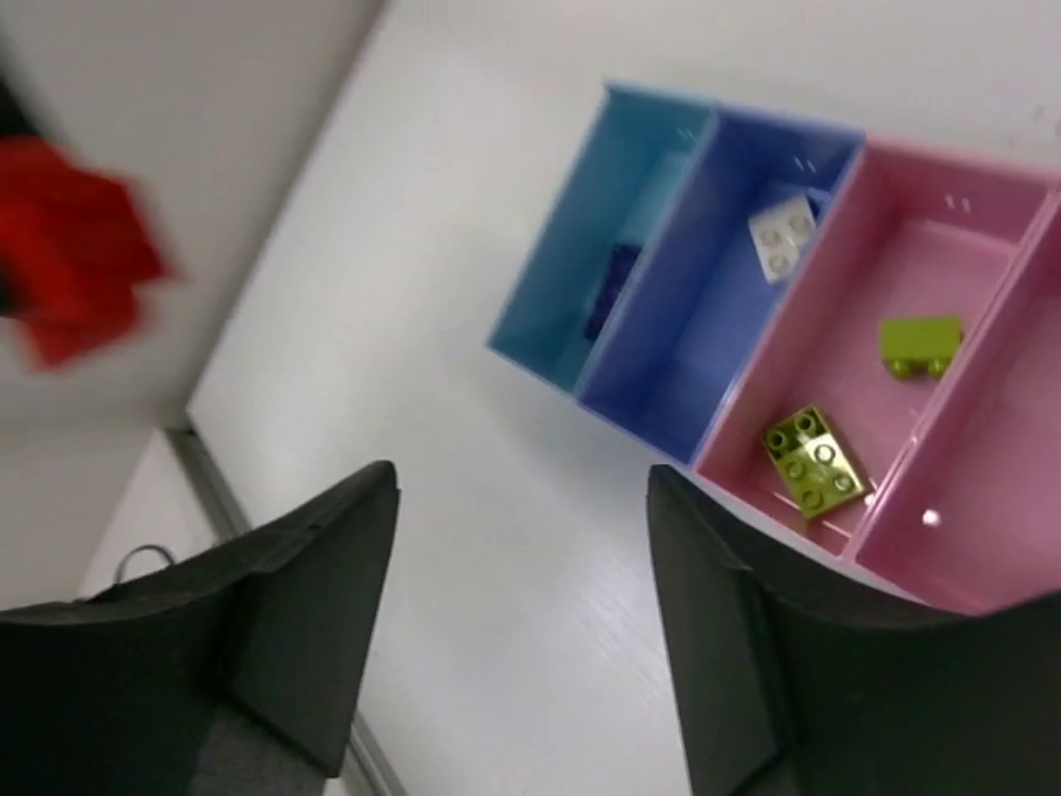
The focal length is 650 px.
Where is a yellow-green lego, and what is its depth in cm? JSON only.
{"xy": [819, 473], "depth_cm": 31.5}
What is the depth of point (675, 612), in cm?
11.7
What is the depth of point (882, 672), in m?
0.048
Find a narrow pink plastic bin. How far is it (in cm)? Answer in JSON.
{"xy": [925, 231], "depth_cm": 32.1}
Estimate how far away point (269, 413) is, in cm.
64.2
